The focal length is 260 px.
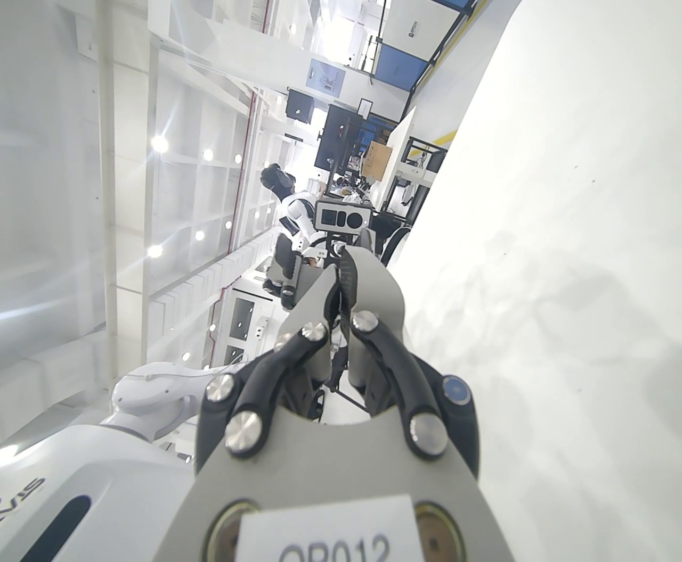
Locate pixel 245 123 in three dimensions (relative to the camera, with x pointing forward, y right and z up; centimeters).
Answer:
(559.8, -235.1, 341.2)

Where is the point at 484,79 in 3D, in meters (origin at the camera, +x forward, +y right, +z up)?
(0.456, 0.263, 0.359)

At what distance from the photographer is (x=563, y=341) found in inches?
6.97

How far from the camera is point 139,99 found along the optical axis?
11.468 ft

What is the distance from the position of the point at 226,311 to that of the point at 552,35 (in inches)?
254.27

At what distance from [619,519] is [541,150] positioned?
0.977ft

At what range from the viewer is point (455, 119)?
221.4cm

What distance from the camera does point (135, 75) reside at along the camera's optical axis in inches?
134.05

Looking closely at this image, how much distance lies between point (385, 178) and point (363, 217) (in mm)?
1448

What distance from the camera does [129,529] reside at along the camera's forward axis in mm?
262

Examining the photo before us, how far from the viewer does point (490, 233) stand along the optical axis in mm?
298

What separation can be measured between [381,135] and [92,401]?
685.4 centimetres

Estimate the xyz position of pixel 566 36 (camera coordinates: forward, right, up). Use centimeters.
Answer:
(27.2, 24.9, 26.3)

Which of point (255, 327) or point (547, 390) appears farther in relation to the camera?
point (255, 327)

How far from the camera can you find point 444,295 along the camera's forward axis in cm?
36.1

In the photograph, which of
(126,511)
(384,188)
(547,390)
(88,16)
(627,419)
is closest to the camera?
(627,419)

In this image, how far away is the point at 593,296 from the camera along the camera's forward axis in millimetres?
168

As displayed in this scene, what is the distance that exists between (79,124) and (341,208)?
17.123 feet

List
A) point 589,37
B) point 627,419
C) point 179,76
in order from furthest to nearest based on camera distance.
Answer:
point 179,76 > point 589,37 > point 627,419

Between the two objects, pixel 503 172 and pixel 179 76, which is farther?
pixel 179 76

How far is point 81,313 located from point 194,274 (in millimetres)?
1821

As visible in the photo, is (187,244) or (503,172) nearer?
(503,172)

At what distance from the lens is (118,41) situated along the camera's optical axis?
128.91 inches
